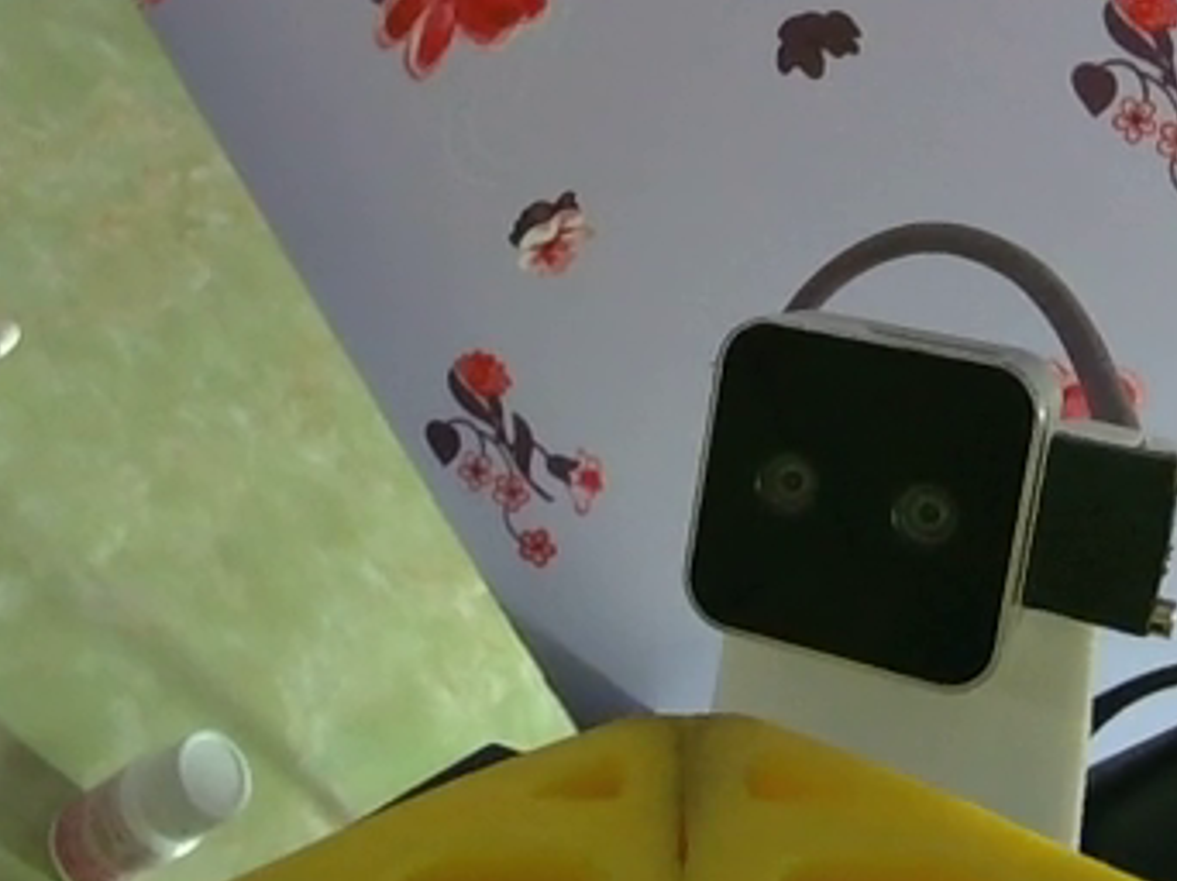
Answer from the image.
**Question:** the small white cylinder at (146,807), width
Measure in inches.
**Answer:** 1.1 in

**Question:** Determine the length of the small white cylinder at (146,807). Measure in inches.
**Answer:** 2.2 in

**Question:** If I'm looking through this camera, how far away is the small white cylinder at (146,807), in inches?
**Answer:** 14.0 in

